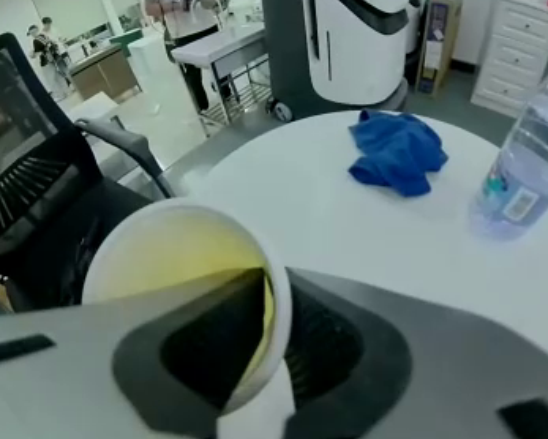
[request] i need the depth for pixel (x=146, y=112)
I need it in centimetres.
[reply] Close to 225.3 cm.
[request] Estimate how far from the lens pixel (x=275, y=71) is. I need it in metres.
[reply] Somewhere near 1.120 m.
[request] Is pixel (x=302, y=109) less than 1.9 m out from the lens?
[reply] Yes
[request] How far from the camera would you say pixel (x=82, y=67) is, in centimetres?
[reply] Close to 192.6 cm.
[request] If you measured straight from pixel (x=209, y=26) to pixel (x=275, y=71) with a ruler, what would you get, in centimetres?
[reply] roughly 77.3 cm
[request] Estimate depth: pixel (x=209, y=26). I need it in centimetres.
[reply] Maybe 129.4 cm.
